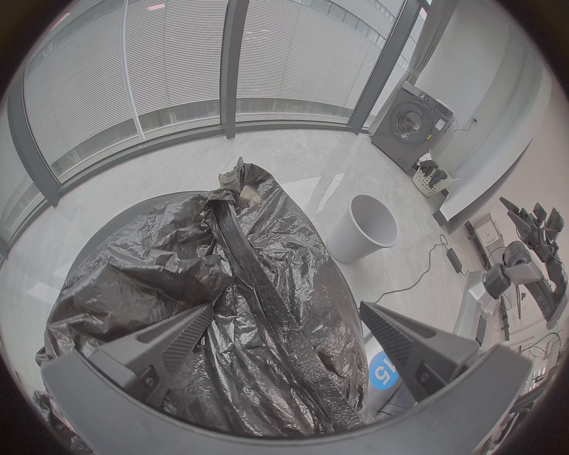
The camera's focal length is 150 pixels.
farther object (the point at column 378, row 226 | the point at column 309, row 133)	The point at column 309, row 133
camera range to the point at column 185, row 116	30.9 in
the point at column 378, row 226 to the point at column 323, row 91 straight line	52.8 in
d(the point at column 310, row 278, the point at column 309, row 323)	1.2 in
